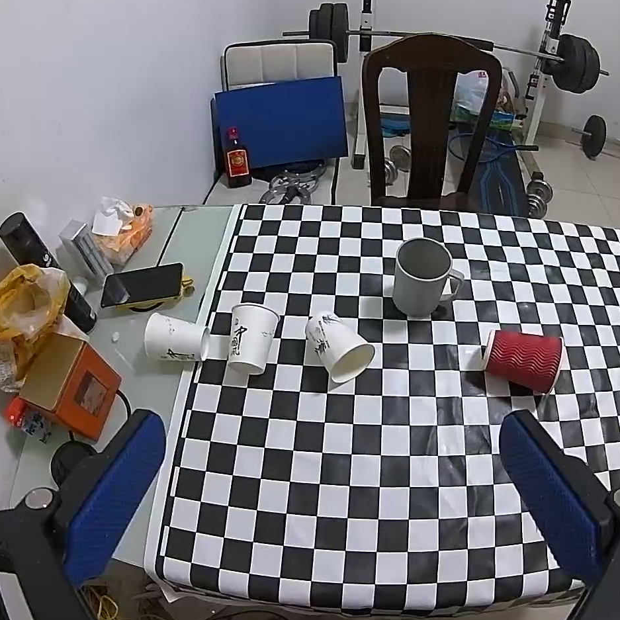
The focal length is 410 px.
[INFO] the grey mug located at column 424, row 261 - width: 11 cm.
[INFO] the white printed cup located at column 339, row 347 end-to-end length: 10 cm.
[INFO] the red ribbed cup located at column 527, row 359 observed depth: 52 cm.
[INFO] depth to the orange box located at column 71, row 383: 47 cm.
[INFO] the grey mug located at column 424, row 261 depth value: 63 cm.
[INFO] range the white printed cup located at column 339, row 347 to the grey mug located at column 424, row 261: 20 cm.
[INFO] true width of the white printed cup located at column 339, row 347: 6 cm.
